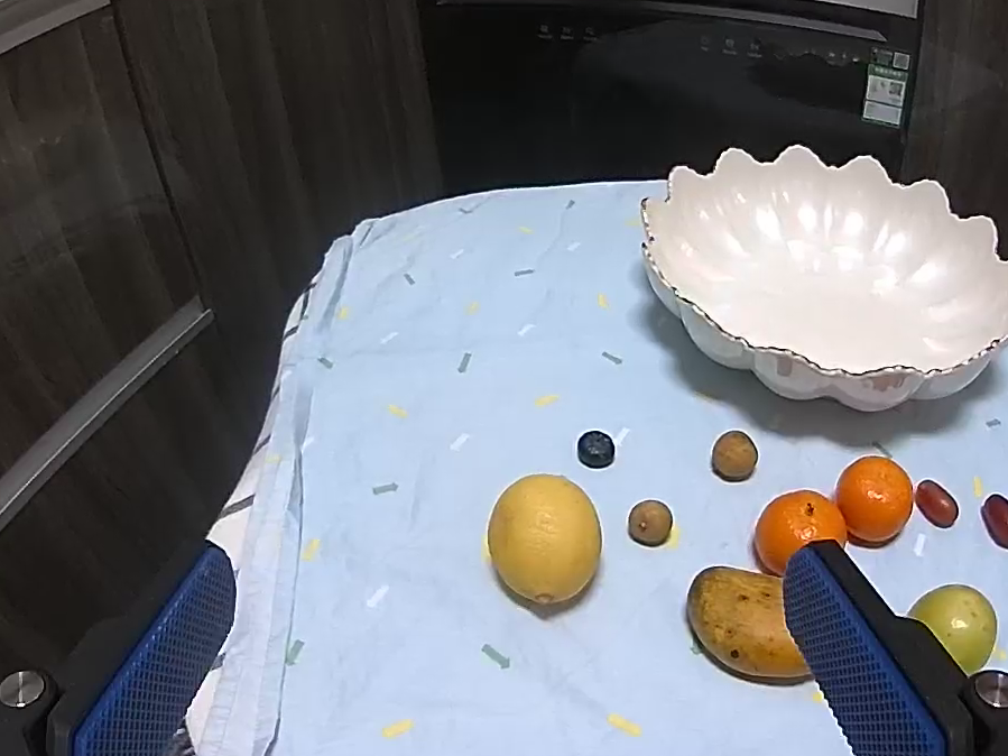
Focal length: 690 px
[request] Starting above the lemon, does the gripper need to move right in the image to reach the green apple?
[reply] Yes.
[request] If the mango is towed to the left on screen, is it being pulled toward the green apple?
[reply] No.
[request] If this photo were printed on clear film and viewed from the front, would the mango be on the left or right of the lemon?
[reply] Right.
[request] Nudging the empty white scalloped bowl located at (833, 272) so it sits nearer the image's vertical centre line means moving it which way, left or right?
[reply] Left.
